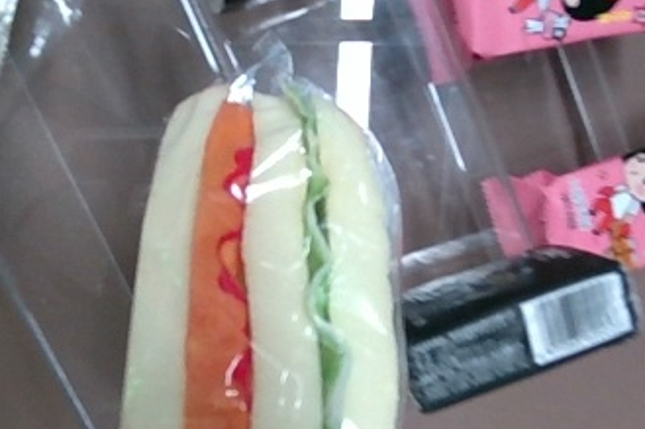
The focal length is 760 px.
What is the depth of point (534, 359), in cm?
22.6
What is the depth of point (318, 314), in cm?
14.2
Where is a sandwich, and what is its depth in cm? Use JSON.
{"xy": [261, 390], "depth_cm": 13.2}
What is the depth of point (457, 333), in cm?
22.2
